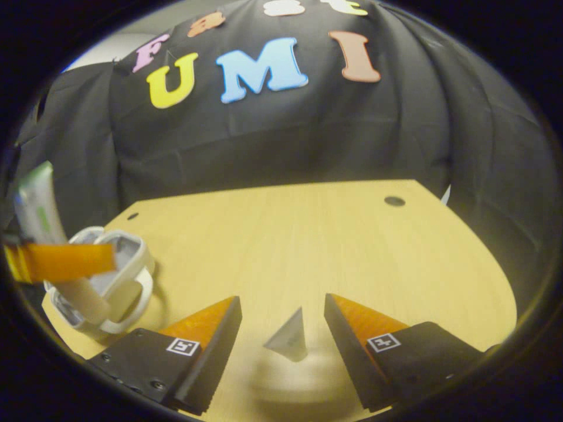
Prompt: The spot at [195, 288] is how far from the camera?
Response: 24.8 cm

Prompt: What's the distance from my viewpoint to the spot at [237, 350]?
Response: 15.3 cm

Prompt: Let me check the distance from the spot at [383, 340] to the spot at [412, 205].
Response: 40.4 cm

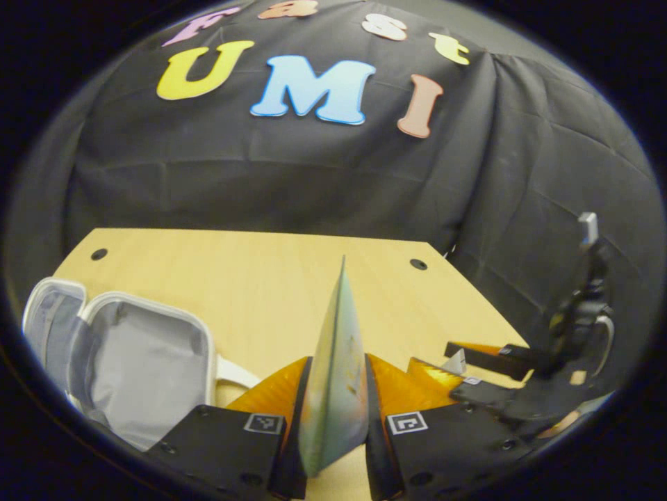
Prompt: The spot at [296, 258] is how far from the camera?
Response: 57.9 cm

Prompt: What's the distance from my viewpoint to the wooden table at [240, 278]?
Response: 46.0 cm

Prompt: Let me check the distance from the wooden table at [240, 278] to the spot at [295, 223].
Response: 45.2 cm

